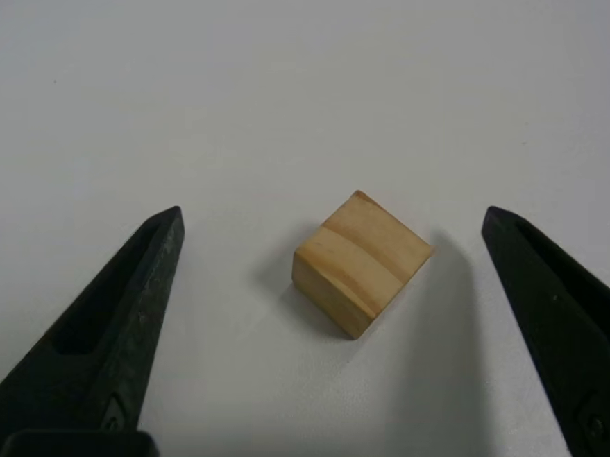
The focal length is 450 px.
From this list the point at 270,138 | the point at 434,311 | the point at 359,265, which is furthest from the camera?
the point at 270,138

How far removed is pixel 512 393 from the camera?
0.404 feet

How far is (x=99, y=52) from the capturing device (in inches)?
6.61

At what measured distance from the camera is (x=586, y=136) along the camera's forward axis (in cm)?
16.1

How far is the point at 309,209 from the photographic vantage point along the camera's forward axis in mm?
144

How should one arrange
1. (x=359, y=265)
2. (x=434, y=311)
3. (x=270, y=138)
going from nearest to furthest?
(x=359, y=265) < (x=434, y=311) < (x=270, y=138)

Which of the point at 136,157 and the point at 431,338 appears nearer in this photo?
the point at 431,338

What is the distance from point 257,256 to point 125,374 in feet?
0.20

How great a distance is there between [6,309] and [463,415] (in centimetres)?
13.1

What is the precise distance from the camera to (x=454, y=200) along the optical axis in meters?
0.15

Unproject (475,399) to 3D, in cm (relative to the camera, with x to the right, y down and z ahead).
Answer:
(4.6, 4.6, 12.2)

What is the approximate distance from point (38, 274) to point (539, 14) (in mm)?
212

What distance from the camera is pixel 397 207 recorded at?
0.15 metres

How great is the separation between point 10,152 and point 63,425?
120 mm

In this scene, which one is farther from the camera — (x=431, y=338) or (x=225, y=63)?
(x=225, y=63)

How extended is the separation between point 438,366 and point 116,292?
0.286 feet

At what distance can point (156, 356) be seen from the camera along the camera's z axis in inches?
4.83

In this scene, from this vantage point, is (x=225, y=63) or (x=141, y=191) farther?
(x=225, y=63)

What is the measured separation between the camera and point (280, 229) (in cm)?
14.0

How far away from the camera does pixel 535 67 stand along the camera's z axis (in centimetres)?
17.4

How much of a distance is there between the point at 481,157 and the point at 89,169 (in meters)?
0.13

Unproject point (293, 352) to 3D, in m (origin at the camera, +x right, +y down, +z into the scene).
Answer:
(-0.003, 0.035, 0.125)

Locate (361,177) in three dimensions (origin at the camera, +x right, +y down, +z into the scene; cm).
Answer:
(1.9, -1.7, 15.0)
